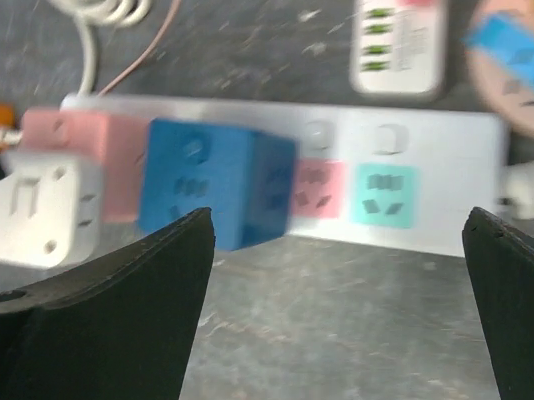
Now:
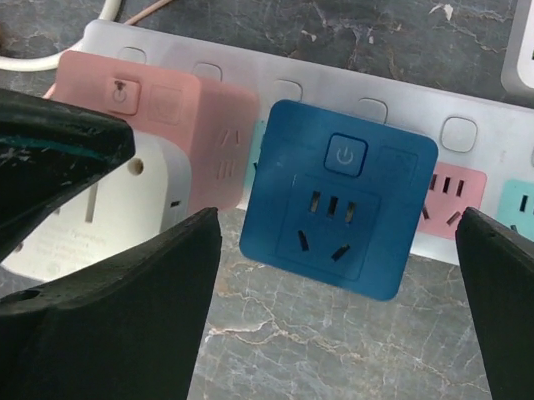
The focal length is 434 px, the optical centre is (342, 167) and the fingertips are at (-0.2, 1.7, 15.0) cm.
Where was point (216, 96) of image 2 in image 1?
[124, 124]
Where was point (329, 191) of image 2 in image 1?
[187, 176]
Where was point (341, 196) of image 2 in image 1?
[195, 178]
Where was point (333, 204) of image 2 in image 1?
[190, 185]
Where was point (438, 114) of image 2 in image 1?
[301, 121]
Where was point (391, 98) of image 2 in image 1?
[267, 114]
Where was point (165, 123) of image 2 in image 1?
[86, 146]
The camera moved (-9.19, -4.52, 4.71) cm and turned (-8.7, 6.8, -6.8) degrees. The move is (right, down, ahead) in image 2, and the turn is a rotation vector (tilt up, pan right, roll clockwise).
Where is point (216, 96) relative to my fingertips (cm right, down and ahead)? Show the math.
In image 1: (124, 124)
Lens distortion: small
Corrected for the turn = (124, 124) rotated by (8.7, -6.8, 6.8) degrees = (58, 18)
Disparity in x = 58 - 216 = -158 px
Pixels from centre = 58 - 342 = -284 px
Depth = (focal length × move right - pixels from centre × move ahead) / disparity = (434 × (-9.19) - (-284) × 4.71) / (-158) = (-3988.46 - (-1337.64)) / (-158) = -2650.82 / (-158) = 16.8 cm
Right of the camera = (x - centre x) × depth / focal length = (216 - 342) × 16.8 / 434 = -4.9 cm
Down from the camera = (y - centre y) × depth / focal length = (96 - 167) × 16.8 / 434 = -2.7 cm
Offset = (right, down, depth) - fingertips = (-4.9, -2.7, 16.8) - (-0.2, 1.7, 15.0) = (-4.7, -4.4, 1.8) cm
Would closing now pinch that exact spot? no
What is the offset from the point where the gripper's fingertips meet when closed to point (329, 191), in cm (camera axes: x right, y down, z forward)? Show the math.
In image 1: (187, 176)
Lens distortion: small
Corrected for the turn = (187, 176) rotated by (8.7, -6.8, 6.8) degrees = (128, 86)
Disparity in x = 128 - 329 = -201 px
Pixels from centre = 128 - 342 = -214 px
Depth = (focal length × move right - pixels from centre × move ahead) / disparity = (434 × (-9.19) - (-214) × 4.71) / (-201) = (-3988.46 - (-1007.94)) / (-201) = -2980.52 / (-201) = 14.8 cm
Right of the camera = (x - centre x) × depth / focal length = (329 - 342) × 14.8 / 434 = -0.4 cm
Down from the camera = (y - centre y) × depth / focal length = (191 - 167) × 14.8 / 434 = 0.8 cm
Offset = (right, down, depth) - fingertips = (-0.4, 0.8, 14.8) - (-0.2, 1.7, 15.0) = (-0.2, -0.9, -0.2) cm
Would closing now pinch that exact spot? maybe
